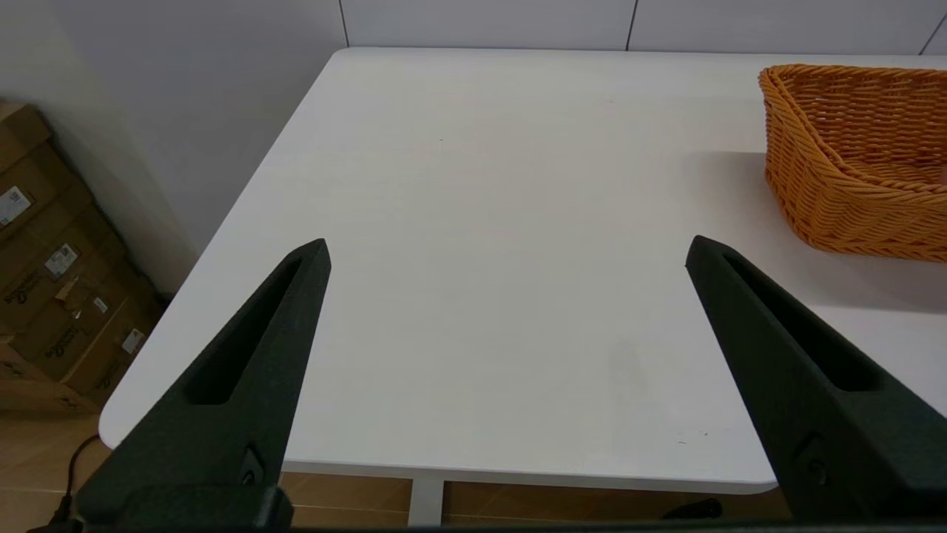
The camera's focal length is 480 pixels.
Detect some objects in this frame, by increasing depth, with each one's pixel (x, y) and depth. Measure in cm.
- brown wicker basket: [857, 157]; 45.7 cm
- brown cardboard box: [17, 252]; 75.5 cm
- brown cardboard box: [28, 186]; 76.1 cm
- brown cardboard box: [86, 251]; 88.0 cm

